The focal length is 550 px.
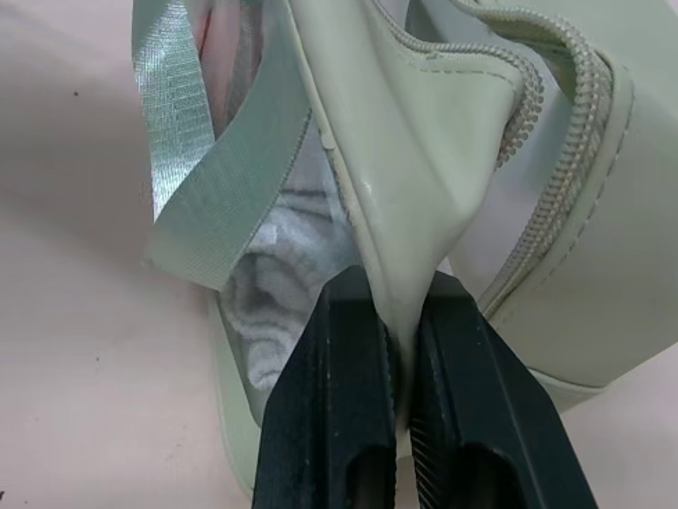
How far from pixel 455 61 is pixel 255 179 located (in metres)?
0.059

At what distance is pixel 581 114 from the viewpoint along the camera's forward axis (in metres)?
0.077

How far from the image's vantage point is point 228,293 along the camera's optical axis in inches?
6.32

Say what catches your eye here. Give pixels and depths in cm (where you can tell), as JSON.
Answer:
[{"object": "pale strap", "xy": [229, 183], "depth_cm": 13.3}, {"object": "clear window", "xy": [240, 46]}, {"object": "zip teeth", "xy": [583, 81], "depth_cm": 7.7}]

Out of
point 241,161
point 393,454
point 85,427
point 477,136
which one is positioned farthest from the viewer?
point 85,427

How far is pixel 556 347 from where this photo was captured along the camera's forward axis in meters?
0.111

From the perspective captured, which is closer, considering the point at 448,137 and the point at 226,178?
the point at 448,137

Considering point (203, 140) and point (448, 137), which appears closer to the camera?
point (448, 137)

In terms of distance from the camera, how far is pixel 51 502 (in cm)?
16.3

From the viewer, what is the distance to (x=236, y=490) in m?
0.175

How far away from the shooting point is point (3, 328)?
0.610ft

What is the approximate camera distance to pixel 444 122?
0.085 m

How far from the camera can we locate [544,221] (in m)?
0.085

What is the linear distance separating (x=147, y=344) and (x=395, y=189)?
5.74 inches

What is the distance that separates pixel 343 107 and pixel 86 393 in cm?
14.9

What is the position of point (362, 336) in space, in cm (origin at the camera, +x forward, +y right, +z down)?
(6.8, 0.3, 1.0)

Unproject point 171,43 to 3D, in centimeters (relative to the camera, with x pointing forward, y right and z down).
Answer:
(16.2, -5.1, -6.4)
